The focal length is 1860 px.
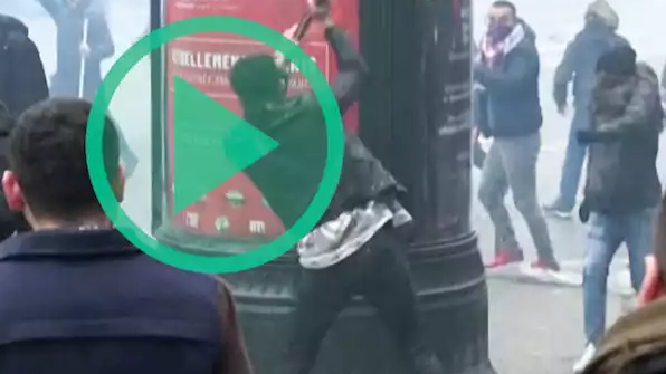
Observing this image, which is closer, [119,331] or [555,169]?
[119,331]

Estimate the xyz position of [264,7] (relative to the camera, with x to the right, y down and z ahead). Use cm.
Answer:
(-20, -52, 534)

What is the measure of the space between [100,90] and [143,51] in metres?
0.38

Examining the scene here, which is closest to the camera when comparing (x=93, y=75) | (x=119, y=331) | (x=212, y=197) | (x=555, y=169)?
(x=119, y=331)

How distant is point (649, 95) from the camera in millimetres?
6661

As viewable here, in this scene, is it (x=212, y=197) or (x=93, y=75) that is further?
(x=93, y=75)

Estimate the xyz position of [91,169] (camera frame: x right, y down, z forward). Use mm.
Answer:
(-312, -23, 2386)

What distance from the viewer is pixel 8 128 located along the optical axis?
4.24m

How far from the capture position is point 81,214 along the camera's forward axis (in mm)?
2363

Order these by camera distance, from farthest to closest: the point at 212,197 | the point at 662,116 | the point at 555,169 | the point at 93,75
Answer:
the point at 555,169 → the point at 93,75 → the point at 662,116 → the point at 212,197

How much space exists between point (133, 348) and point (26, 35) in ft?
14.1

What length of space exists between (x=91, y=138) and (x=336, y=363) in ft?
10.6

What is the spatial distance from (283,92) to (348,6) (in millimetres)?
1160

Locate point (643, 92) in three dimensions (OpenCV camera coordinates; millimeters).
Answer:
(1099, -338, 6683)

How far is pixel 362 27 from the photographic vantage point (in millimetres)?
5472

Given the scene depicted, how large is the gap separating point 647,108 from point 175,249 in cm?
346

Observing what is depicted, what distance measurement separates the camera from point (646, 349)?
1474 mm

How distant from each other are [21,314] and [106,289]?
109mm

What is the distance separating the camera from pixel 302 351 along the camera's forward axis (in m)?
5.09

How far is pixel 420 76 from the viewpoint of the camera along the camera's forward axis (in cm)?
556

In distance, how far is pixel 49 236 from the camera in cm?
232

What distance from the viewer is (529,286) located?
8279 millimetres

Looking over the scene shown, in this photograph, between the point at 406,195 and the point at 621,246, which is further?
the point at 621,246
